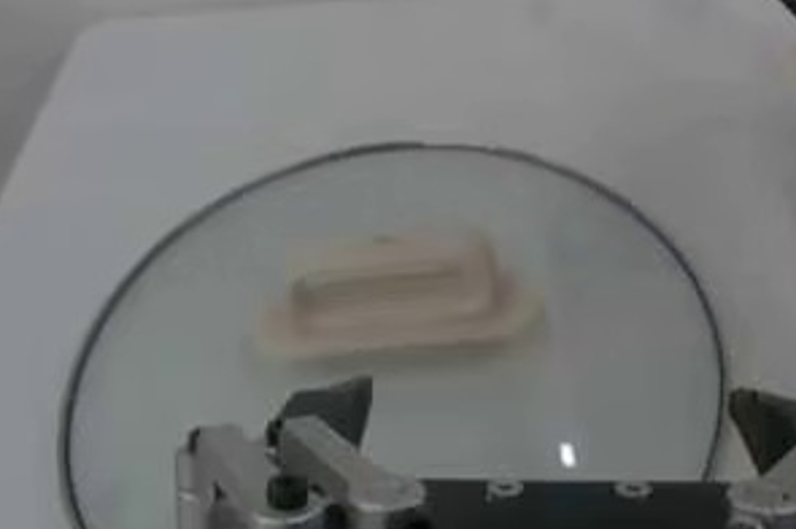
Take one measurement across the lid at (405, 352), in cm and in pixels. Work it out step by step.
Real size ~ 27.9 cm
Endpoints: (64, 470), (681, 258)
Size in the image = sqrt((681 - 64)**2 + (470 - 258)**2) = 652 px
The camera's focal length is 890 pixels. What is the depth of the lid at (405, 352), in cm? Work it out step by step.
Distance = focal length * real size / size in the image = 890 * 27.9 / 652 = 38.1 cm
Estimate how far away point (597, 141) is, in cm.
49.2
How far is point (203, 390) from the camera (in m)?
0.37
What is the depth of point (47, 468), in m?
0.35
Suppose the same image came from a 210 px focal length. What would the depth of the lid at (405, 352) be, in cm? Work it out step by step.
Distance = focal length * real size / size in the image = 210 * 27.9 / 652 = 9.0 cm
